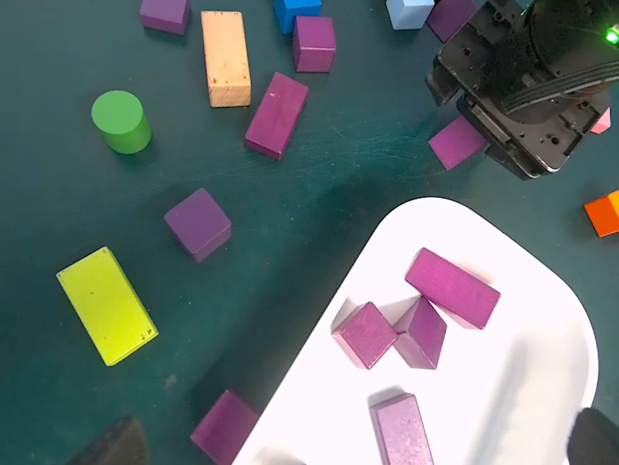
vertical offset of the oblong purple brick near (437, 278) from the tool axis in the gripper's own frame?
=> Down by 10.7 cm.
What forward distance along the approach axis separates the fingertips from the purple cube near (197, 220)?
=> 16.0 cm.
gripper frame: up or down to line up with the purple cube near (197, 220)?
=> Down.
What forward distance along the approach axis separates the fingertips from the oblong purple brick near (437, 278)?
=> 17.6 cm.
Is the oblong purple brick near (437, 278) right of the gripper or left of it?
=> Right.
